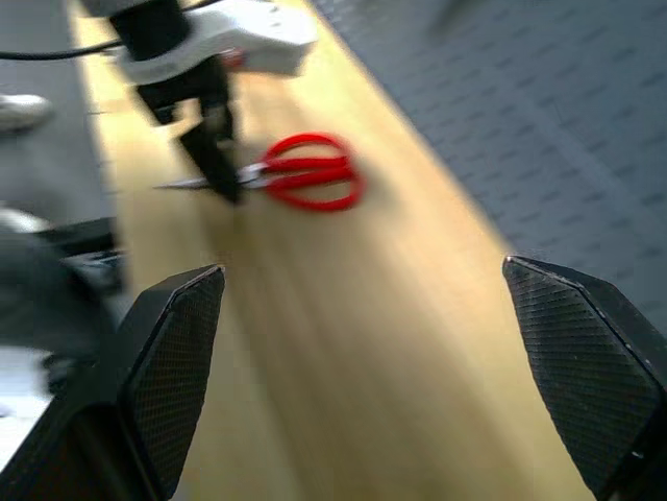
**What width must the gripper clear to close on the scissors? No need to be exact. Use a full sentence.**
The width of the scissors is 9 cm.

**Depth reading at the scissors? No need to be exact. Use a full sentence.**
The camera sees the scissors at a depth of 37 cm.

